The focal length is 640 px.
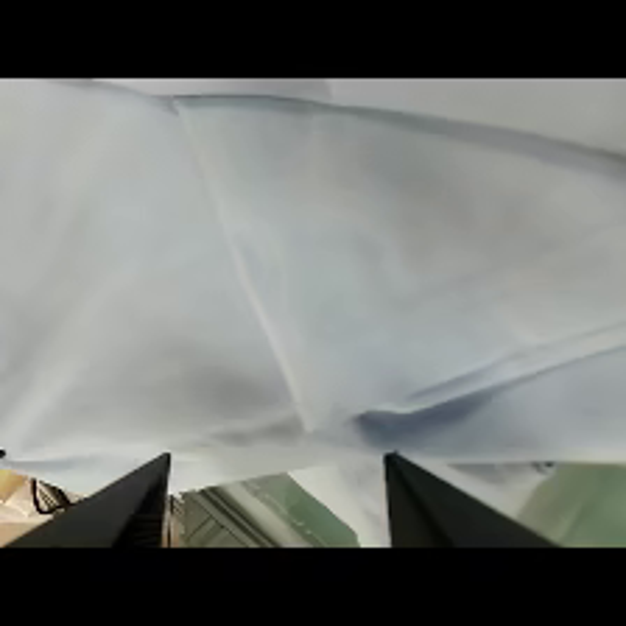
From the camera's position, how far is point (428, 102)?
14.5 centimetres

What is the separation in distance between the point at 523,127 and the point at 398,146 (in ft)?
0.11

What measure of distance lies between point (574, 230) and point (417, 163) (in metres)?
0.04

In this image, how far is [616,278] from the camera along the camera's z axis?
0.477ft

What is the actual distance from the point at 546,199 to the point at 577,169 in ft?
0.04

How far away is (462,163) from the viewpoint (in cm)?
15.1

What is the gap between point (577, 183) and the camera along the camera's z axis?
13.6cm

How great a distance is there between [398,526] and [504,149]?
104 millimetres

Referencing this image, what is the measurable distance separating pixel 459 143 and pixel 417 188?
0.063ft

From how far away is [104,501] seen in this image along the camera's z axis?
154 millimetres

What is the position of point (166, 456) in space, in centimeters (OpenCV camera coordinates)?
(-3.2, 3.3, 19.2)

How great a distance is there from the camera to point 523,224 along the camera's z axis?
0.502 ft

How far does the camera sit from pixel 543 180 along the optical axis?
0.462 feet

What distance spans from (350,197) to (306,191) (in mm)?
15

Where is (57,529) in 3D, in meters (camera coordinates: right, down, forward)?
(-0.046, 0.039, 0.138)

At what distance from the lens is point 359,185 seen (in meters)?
0.18

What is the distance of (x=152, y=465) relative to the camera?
0.597ft

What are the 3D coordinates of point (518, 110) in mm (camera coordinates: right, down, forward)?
(51, -49, 132)
